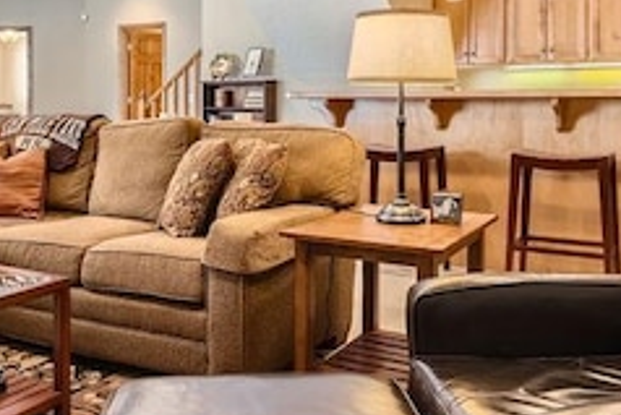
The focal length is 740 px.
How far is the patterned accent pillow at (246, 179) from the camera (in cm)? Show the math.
Edges: (283, 144), (216, 219)
Real span ≈ 38.3 cm
Apparent span = sqrt((283 - 216)^2 + (219 - 144)^2) = 101 px
Depth = focal length * real span / apparent span = 740 * 38.3 / 101 = 280.6 cm
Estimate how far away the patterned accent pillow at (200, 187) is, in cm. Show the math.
Edges: (219, 138), (174, 237)
Real span ≈ 42.3 cm
Apparent span = sqrt((219 - 174)^2 + (237 - 138)^2) = 109 px
Depth = focal length * real span / apparent span = 740 * 42.3 / 109 = 287.2 cm
